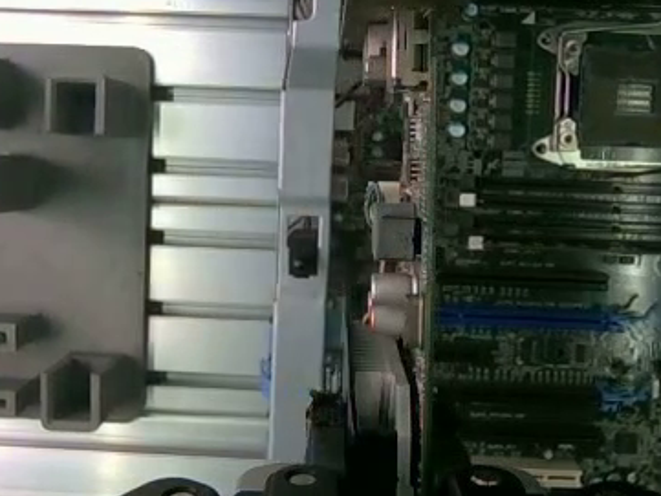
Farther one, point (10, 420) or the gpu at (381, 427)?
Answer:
I'd go with point (10, 420).
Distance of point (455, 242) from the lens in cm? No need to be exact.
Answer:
Approximately 37 cm.
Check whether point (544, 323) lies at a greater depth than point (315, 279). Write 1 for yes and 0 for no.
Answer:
1
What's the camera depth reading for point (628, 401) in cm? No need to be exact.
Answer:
Close to 38 cm.
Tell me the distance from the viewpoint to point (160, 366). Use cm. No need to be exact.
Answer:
Depth: 41 cm.
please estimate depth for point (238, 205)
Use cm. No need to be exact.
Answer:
Roughly 40 cm from the viewpoint.
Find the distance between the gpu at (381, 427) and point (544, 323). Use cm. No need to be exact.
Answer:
The distance is about 26 cm.
